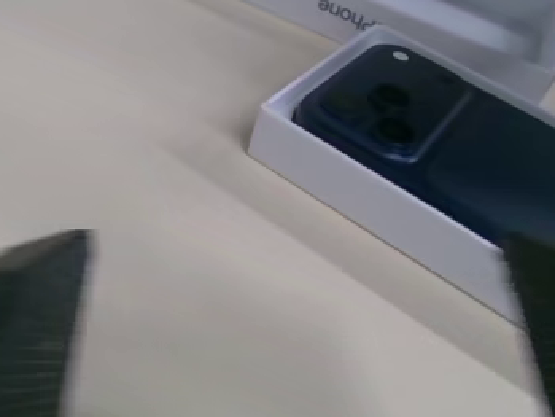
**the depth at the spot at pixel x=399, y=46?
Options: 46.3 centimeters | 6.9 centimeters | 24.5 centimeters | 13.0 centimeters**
24.5 centimeters

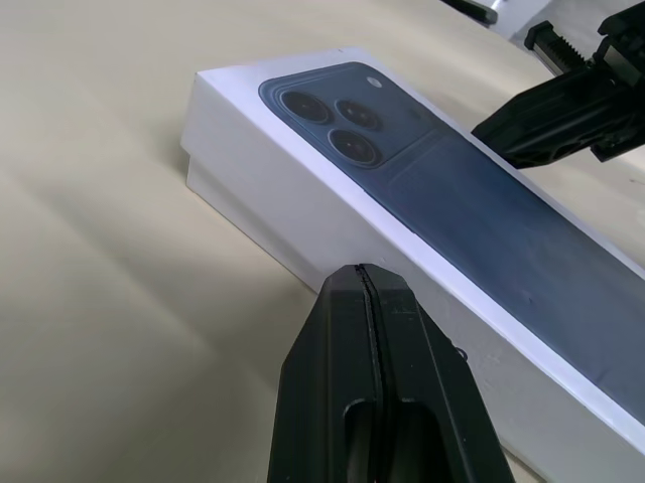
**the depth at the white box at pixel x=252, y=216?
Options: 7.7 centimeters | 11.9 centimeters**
11.9 centimeters

